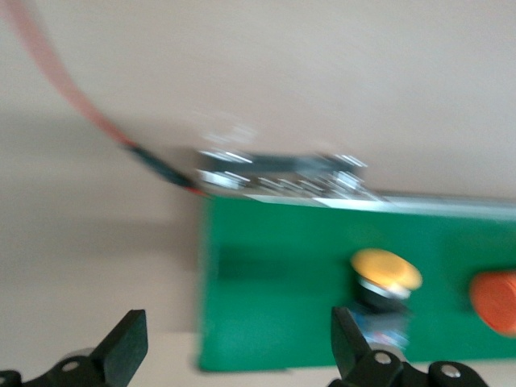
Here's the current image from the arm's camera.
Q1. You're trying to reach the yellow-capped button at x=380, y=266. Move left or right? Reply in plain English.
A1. Right!

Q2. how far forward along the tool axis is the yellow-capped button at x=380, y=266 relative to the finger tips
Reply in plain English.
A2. About 0.070 m along the axis.

